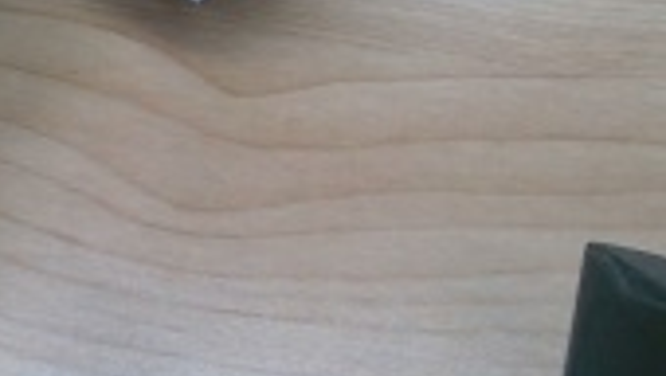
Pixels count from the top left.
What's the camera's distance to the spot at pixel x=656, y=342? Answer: 9 centimetres
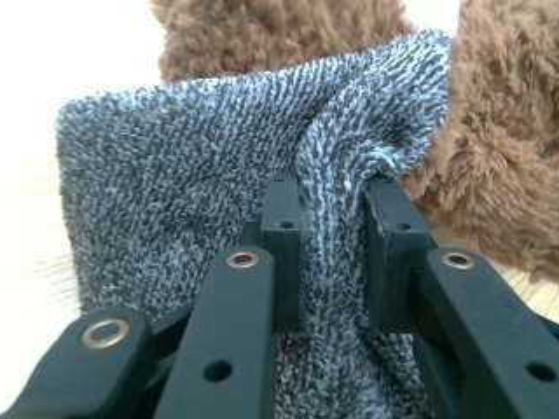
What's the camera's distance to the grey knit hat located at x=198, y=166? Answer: 11 centimetres
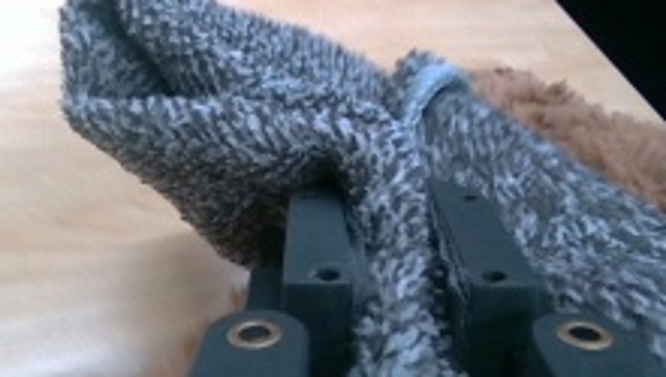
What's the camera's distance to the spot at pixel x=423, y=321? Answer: 9 centimetres
